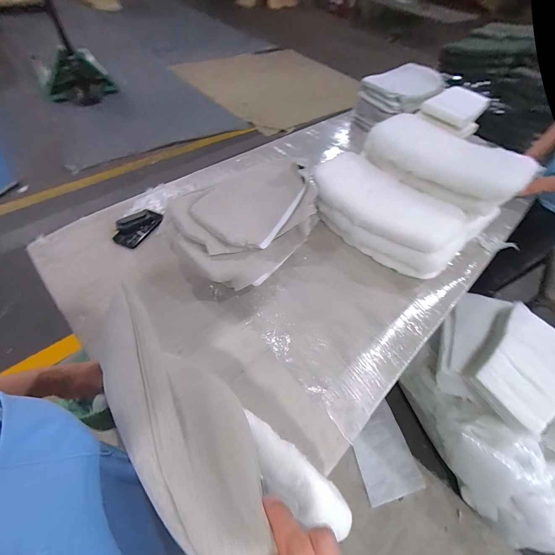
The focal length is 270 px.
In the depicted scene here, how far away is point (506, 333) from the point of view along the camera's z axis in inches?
43.83

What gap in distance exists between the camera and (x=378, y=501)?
112.4cm

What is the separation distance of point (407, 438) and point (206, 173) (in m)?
1.49

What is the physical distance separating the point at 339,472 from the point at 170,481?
125.4cm

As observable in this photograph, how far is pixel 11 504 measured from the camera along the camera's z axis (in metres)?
0.17

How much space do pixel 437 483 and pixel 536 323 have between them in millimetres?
784

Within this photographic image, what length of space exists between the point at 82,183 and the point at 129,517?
8.209 feet

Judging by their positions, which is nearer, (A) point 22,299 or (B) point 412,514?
(B) point 412,514

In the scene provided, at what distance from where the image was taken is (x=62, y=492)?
196 mm

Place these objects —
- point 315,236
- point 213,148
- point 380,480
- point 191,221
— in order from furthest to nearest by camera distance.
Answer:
point 213,148
point 380,480
point 315,236
point 191,221

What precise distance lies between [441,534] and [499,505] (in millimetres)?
266

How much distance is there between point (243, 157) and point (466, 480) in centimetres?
159.9

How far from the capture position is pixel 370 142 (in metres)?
0.89

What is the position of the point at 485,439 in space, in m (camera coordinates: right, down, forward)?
(0.764, 0.595, 1.002)

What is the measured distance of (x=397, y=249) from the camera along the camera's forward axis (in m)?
0.81

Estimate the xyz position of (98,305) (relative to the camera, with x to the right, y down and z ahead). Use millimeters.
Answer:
(-467, 74, 714)

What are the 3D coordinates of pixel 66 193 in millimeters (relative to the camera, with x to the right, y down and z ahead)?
(-1614, -643, 2088)

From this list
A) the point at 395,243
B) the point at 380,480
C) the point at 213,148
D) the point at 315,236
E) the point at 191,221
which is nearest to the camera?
the point at 191,221

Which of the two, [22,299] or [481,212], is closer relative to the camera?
[481,212]

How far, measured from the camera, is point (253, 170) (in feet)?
2.95

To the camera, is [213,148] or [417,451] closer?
[417,451]

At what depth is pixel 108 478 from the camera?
0.776ft

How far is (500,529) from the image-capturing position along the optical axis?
1029 millimetres
